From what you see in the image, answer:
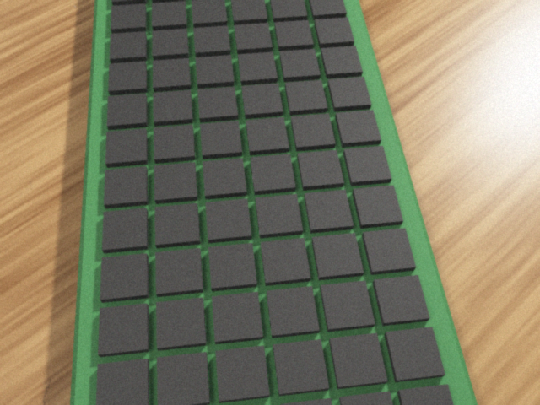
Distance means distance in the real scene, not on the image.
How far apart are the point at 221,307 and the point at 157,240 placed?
35 millimetres

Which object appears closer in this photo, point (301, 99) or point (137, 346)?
point (137, 346)

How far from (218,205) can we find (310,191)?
3.6 cm

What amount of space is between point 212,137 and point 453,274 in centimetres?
11.0

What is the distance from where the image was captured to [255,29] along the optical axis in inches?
10.35

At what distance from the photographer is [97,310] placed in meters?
0.195

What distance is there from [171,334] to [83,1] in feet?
0.641

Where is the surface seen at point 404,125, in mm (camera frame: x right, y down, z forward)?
(61, -35, 257)

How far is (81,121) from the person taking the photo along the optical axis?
0.837ft

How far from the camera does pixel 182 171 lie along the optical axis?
0.222 meters

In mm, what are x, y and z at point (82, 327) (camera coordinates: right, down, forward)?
(-64, 42, 192)

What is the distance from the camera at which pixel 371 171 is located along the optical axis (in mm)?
223

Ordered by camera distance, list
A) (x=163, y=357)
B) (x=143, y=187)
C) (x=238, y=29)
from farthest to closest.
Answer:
(x=238, y=29)
(x=143, y=187)
(x=163, y=357)

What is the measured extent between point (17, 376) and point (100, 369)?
0.123 ft

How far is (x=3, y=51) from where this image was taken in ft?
0.908

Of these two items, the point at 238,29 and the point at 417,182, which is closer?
the point at 417,182

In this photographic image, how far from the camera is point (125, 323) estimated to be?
19.0 cm

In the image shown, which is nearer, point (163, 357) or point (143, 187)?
point (163, 357)

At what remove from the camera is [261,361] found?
0.184 metres

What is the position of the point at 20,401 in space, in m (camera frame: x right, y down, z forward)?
(-0.085, 0.068, 0.193)

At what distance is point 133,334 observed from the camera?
0.616ft

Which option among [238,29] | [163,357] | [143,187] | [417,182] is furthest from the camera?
[238,29]

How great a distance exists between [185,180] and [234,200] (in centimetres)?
2.1
